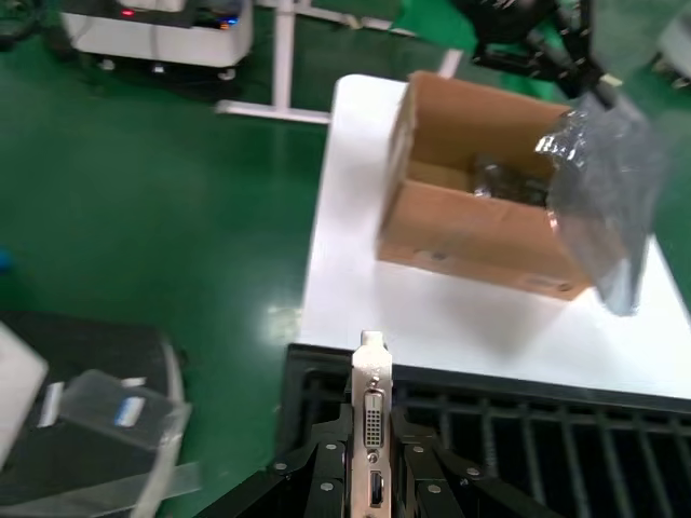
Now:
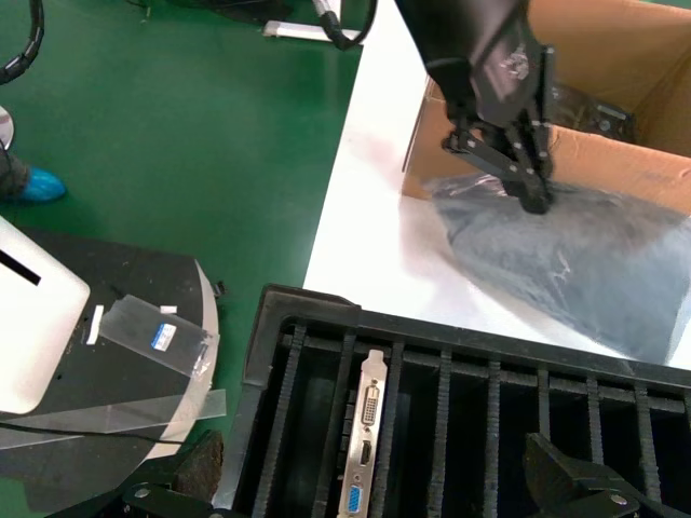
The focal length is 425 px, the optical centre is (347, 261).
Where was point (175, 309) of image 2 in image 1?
[141, 380]
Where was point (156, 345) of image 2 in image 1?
[120, 421]
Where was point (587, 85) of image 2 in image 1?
[518, 165]
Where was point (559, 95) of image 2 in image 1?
[498, 172]
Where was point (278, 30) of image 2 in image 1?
[229, 108]
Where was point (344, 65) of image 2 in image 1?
[293, 140]
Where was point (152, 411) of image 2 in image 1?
[117, 495]
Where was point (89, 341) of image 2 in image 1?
[45, 423]
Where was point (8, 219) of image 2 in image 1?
out of view
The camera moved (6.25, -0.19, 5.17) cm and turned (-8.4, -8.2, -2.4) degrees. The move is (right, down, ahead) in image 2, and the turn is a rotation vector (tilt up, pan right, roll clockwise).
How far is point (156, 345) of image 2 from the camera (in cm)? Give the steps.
In image 1: (120, 421)
Lens distortion: small
Corrected for the turn = (120, 421) rotated by (8.4, 8.2, 2.4) degrees = (196, 338)
Parallax in x = 196 - 156 = 40 px
Pixels from centre = 196 - 347 = -151 px
Depth = (focal length * move right - pixels from centre * move ahead) / parallax = (425 * 6.25 - (-151) * 5.17) / 40 = (2656.25 - (-780.67)) / 40 = 3436.92 / 40 = 85.9 cm
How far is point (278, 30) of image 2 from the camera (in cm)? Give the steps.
In image 1: (229, 108)
Lens distortion: small
Corrected for the turn = (229, 108) rotated by (8.4, 8.2, 2.4) degrees = (295, 35)
Parallax in x = 295 - 278 = 17 px
Pixels from centre = 295 - 347 = -52 px
Depth = (focal length * move right - pixels from centre * move ahead) / parallax = (425 * 6.25 - (-52) * 5.17) / 17 = (2656.25 - (-268.84)) / 17 = 2925.09 / 17 = 172.1 cm
